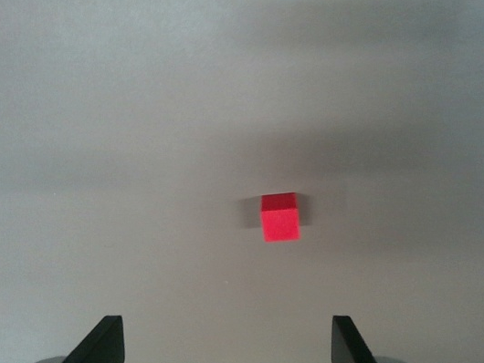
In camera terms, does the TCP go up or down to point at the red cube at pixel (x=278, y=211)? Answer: up
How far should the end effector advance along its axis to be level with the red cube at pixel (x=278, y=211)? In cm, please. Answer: 17
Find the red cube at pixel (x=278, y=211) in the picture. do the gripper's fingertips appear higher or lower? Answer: lower
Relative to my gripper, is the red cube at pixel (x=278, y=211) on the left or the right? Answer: right
